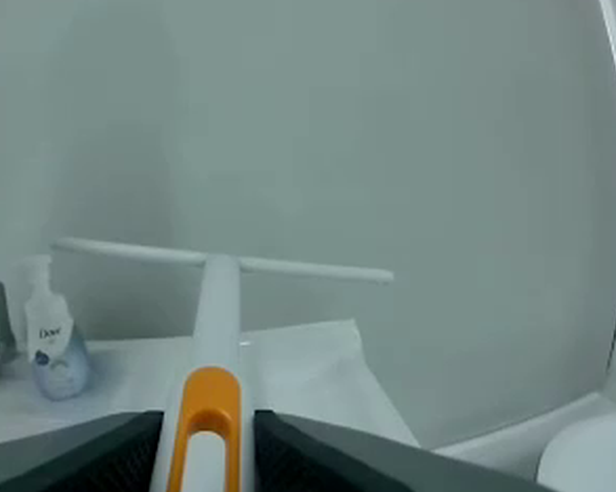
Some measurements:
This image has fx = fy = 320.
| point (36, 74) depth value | 14.9 inches. |
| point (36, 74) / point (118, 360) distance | 20.1 inches. |
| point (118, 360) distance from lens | 12.2 inches. |
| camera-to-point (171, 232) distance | 18.4 inches. |
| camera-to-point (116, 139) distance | 16.8 inches. |
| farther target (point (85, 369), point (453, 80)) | Point (453, 80). |
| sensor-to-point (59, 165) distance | 16.2 inches. |
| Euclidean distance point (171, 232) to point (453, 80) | 20.9 inches. |
